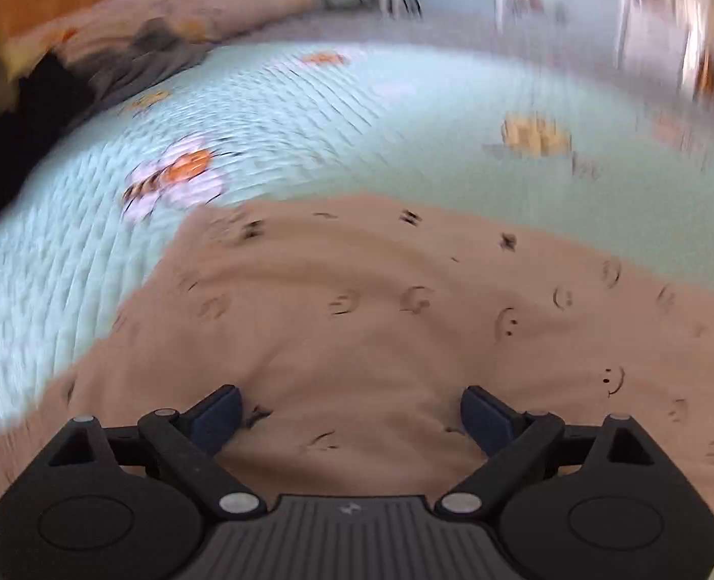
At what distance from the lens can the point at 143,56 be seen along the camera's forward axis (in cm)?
57.8

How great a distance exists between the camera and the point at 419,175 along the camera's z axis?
0.846ft

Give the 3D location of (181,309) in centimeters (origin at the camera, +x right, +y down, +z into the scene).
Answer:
(-8.0, 0.8, 16.2)

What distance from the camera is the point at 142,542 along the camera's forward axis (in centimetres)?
4.4

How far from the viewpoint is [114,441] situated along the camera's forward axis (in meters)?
0.07

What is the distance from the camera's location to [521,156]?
0.28 meters

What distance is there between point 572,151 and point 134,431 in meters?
0.38

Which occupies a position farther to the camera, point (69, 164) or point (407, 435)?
point (69, 164)

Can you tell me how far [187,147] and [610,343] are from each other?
0.37 m

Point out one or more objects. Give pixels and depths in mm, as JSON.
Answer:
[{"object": "mint quilted bedspread", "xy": [351, 125], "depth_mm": 331}]

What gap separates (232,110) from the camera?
0.39 metres

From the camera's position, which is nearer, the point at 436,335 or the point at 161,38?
the point at 436,335

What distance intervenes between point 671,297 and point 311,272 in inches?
7.95

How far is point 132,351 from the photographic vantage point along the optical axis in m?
0.15

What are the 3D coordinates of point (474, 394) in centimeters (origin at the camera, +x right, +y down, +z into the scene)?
(3.9, 3.4, 11.9)

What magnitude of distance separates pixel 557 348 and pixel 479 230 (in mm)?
86

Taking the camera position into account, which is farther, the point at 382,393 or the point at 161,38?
the point at 161,38

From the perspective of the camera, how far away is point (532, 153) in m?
0.29
